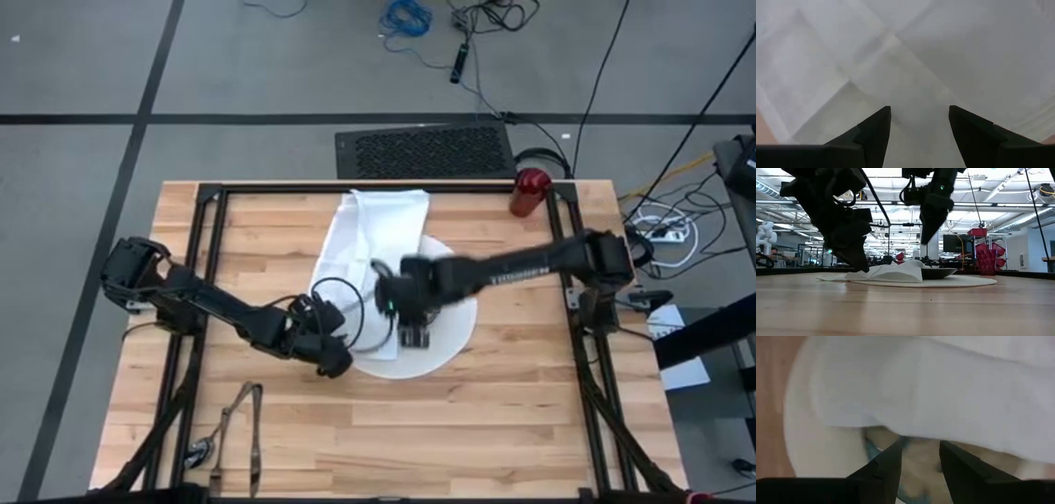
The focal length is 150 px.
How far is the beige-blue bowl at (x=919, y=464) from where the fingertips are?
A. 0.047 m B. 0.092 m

B

